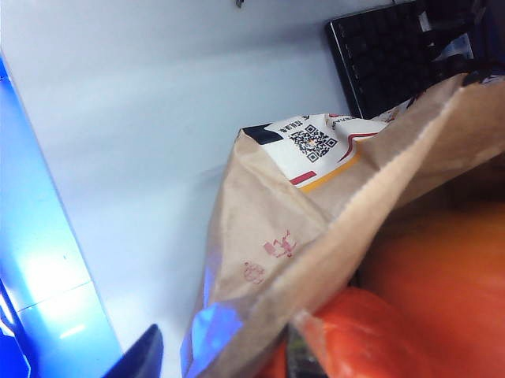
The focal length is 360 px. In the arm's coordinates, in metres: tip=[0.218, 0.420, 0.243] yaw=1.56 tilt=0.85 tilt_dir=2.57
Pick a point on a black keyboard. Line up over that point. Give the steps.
Black keyboard: at (394, 55)
Spot straight below the gripper: (103, 265)
Error right in the image ≈ 0.286 m
Error up in the image ≈ 0.234 m
Image right, in the arm's axes = (cos(yaw), sin(yaw)) = (cos(1.56), sin(1.56)) = (0.011, 1.000)
Image up, in the arm's axes = (-sin(yaw), cos(yaw)) = (-1.000, 0.011)
Move = error right · image right + error up · image up = 0.286 · (0.011, 1.000) + 0.234 · (-1.000, 0.011) = (-0.231, 0.289) m
New position = tip + move = (0.218, 0.420) + (-0.231, 0.289) = (-0.013, 0.709) m
Length of the move = √((-0.231)² + 0.289²) = 0.370 m
Already lined up (within 0.02 m)? 0.370 ≥ 0.02, so no
